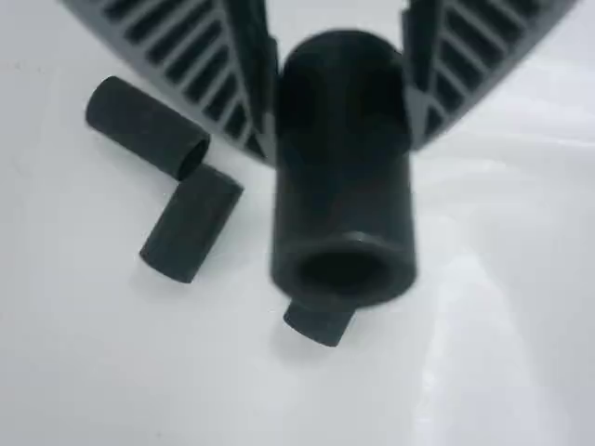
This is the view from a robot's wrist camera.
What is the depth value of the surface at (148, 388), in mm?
260 mm
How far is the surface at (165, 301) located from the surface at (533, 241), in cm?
22.2 cm
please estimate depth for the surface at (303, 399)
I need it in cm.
25.3 cm
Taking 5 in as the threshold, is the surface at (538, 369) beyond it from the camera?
Yes
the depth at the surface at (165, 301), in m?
0.261 m
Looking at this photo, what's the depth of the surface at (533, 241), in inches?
9.7 in
